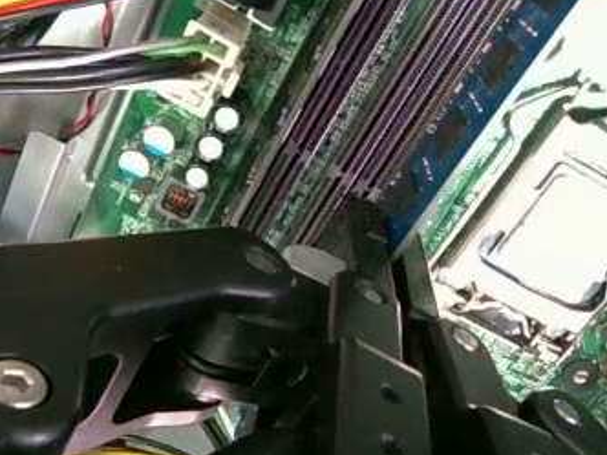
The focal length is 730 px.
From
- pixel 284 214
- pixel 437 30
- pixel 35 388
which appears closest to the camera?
pixel 35 388

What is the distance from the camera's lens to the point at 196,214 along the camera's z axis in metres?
0.196

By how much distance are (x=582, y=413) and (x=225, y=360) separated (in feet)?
0.199

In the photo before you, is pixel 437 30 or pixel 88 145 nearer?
pixel 437 30

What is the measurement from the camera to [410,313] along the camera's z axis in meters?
0.131

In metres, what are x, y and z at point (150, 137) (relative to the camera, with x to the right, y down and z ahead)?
(-0.038, -0.022, 0.184)

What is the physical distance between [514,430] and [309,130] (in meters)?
0.105

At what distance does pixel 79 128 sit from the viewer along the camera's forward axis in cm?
20.1

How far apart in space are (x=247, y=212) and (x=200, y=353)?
0.300 ft

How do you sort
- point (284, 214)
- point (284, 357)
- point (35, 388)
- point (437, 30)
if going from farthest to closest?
point (284, 214) > point (437, 30) > point (284, 357) > point (35, 388)

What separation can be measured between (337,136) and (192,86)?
4.1 cm

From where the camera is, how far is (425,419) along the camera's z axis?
9.0 cm

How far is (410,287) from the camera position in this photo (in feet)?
0.453

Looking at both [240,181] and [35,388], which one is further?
[240,181]

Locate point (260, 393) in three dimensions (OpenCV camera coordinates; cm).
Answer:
(-0.6, 2.5, 10.8)

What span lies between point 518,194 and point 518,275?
0.024m

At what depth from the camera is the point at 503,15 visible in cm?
17.1

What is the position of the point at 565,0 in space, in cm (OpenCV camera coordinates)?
(4.9, -4.2, 13.9)

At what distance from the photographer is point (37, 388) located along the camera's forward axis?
0.071 m

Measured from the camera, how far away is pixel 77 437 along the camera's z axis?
0.090 metres

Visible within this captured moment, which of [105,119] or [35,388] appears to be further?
[105,119]

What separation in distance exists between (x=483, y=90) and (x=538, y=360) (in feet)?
0.331

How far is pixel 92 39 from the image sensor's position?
0.192 meters
